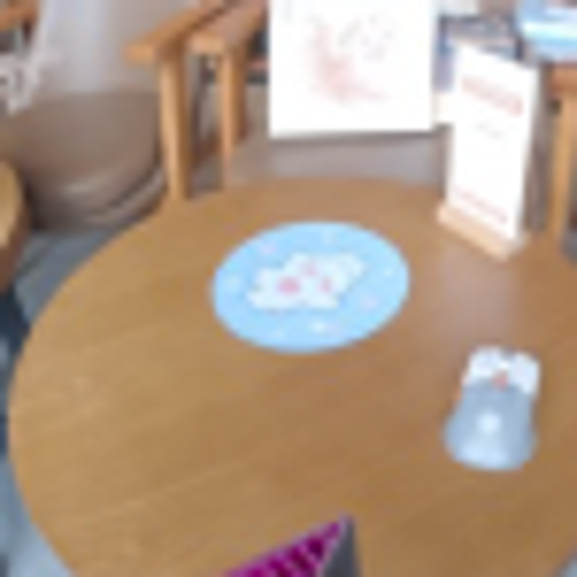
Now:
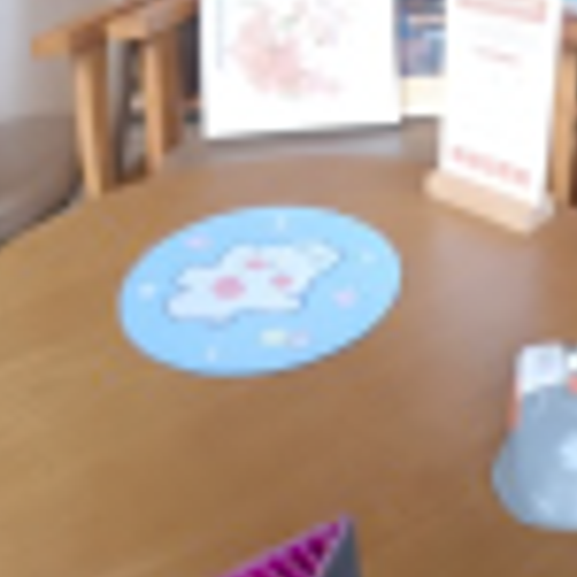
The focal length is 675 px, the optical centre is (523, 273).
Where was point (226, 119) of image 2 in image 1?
[288, 120]
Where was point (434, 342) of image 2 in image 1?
[423, 338]
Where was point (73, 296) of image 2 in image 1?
[177, 284]
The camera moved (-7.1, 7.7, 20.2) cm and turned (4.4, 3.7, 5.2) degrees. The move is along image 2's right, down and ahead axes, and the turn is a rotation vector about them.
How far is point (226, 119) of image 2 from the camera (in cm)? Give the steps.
Match in image 1: (288, 120)
Lens distortion: too large to triangulate
Estimated depth: about 84.9 cm
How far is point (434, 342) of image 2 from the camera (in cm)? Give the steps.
Match in image 1: (423, 338)
Lens distortion: small
With the camera's turn undone = (423, 338) rotated by (-4.4, -3.7, -5.2) degrees = (386, 403)
Parallax in y = 403 - 342 = 61 px
Pixels from centre = 403 - 273 = 130 px
Depth = (focal length * move down - pixels from centre * move ahead) / parallax = (675 * 7.7 - 130 * 20.2) / 61 = (5197.5 - 2626) / 61 = 2571.5 / 61 = 42.2 cm
